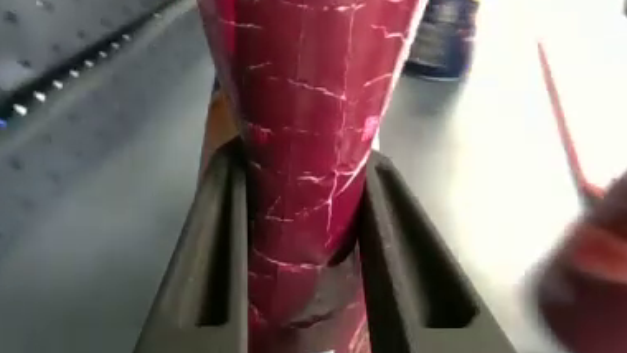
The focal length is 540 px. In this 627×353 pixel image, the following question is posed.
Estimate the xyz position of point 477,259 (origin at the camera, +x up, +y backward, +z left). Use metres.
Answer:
(-0.044, -0.293, -0.086)

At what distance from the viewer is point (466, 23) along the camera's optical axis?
44.5cm

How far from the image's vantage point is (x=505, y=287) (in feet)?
0.909

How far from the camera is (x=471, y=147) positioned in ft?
1.290

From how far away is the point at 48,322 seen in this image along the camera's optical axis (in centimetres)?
23.5

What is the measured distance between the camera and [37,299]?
0.801 feet

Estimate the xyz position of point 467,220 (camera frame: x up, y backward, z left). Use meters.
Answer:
(-0.025, -0.322, -0.088)

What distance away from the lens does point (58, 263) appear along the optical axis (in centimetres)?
26.3

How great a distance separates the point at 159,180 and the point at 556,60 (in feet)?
1.316

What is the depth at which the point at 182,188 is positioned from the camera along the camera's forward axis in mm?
324

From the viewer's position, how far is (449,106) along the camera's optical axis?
443mm

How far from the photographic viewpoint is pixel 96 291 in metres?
0.253

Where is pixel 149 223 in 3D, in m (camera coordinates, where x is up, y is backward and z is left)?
(-0.027, -0.295, 0.093)
